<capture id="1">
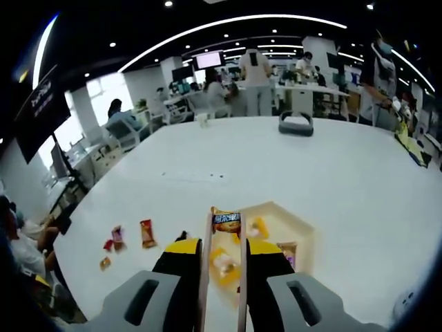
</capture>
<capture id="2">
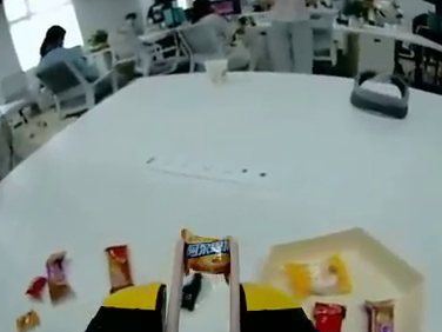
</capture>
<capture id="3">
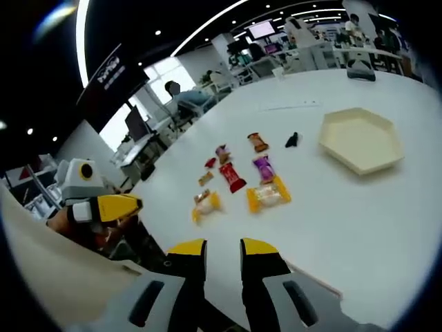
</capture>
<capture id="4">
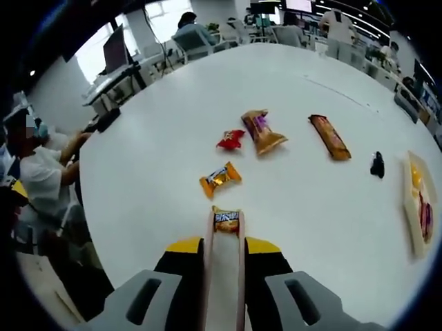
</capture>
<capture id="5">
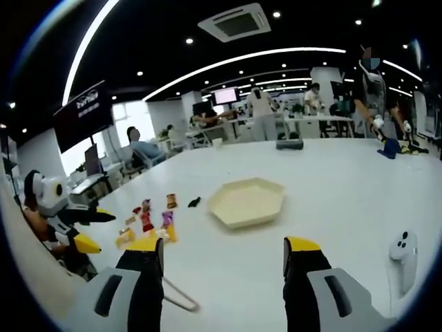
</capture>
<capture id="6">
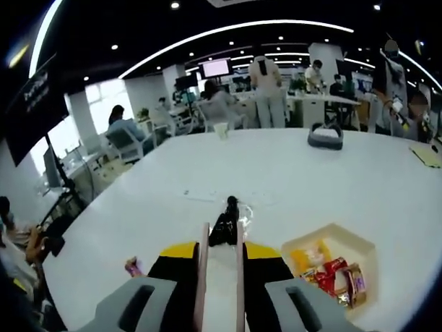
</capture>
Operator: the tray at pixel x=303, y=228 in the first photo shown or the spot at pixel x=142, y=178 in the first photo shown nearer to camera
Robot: The tray at pixel x=303, y=228 in the first photo shown.
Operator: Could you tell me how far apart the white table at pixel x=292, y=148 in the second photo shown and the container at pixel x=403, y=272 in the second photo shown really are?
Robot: Approx. 0.31 m.
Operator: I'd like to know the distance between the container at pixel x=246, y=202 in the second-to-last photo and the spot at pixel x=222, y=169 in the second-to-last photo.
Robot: Approx. 0.32 m.
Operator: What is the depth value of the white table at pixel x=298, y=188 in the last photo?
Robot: Approx. 0.39 m.
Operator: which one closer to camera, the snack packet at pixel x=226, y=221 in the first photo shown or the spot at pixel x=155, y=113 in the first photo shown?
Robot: The snack packet at pixel x=226, y=221 in the first photo shown.
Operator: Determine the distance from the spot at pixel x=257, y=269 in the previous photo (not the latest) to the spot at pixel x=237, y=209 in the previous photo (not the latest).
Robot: Approx. 0.18 m.
